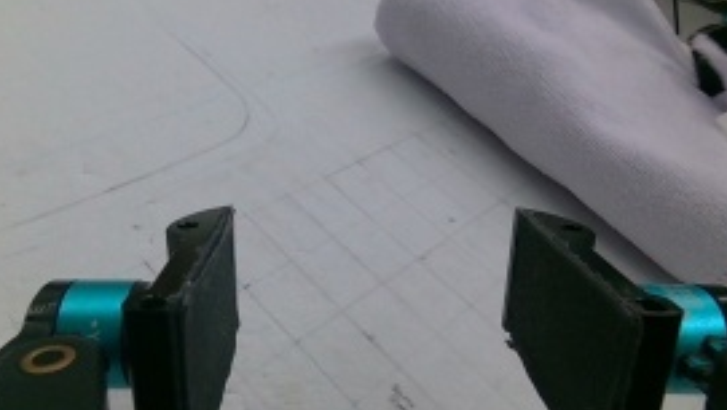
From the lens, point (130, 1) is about 10.9 inches away.
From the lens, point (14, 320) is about 5.7 inches away.
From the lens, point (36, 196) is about 6.9 inches away.
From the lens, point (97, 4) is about 10.5 inches away.
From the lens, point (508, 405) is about 6.8 inches away.
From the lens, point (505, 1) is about 11.1 inches away.
